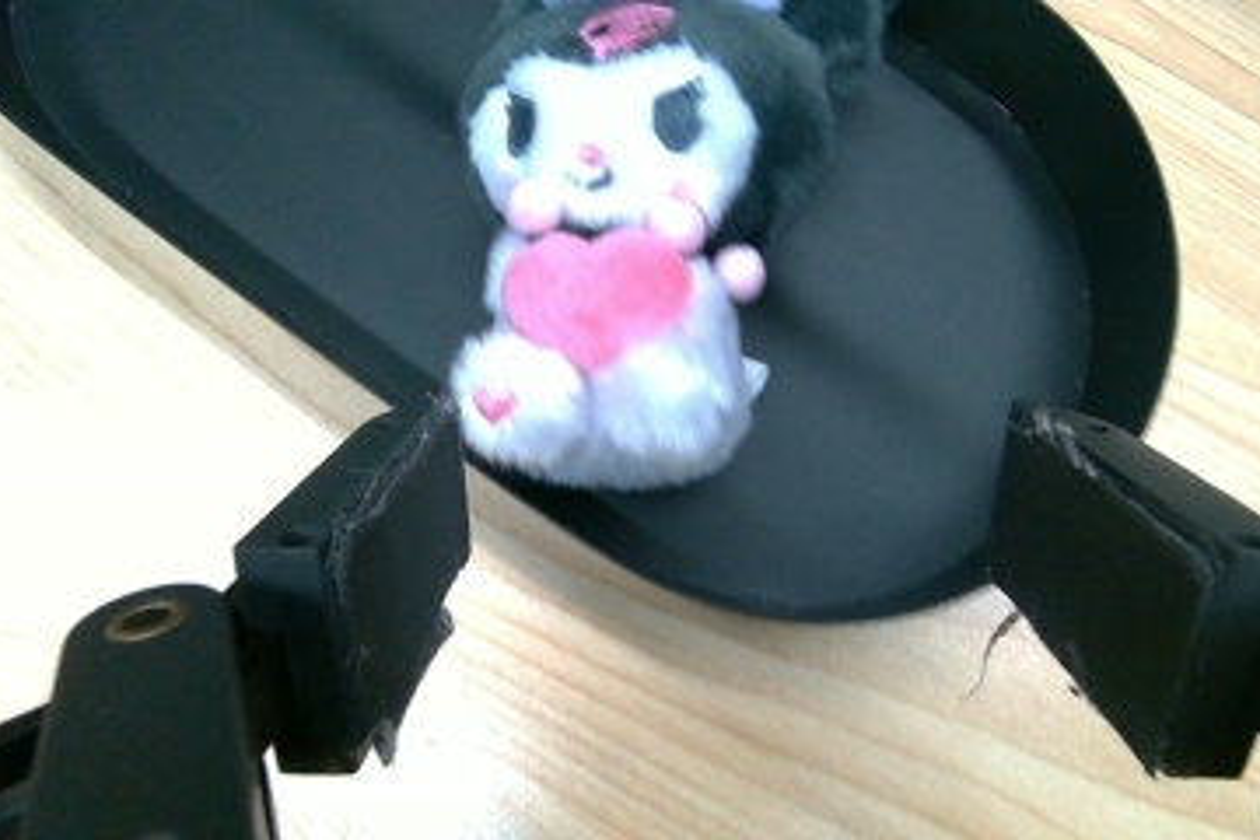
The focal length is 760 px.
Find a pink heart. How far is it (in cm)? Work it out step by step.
Pixel: (593, 292)
Edge pixels: (505, 304), (687, 295)
Size in pixels = sqrt((687 - 505)^2 + (304 - 295)^2) = 182 px
Physical size: about 3.1 cm
Distance from the camera = focal length * physical size / size in pixels = 760 * 3.1 / 182 = 12.9 cm
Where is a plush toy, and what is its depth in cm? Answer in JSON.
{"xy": [649, 103], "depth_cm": 13.3}
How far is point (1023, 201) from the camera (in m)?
0.189
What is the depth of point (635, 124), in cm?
13.4
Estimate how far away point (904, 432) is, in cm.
17.7
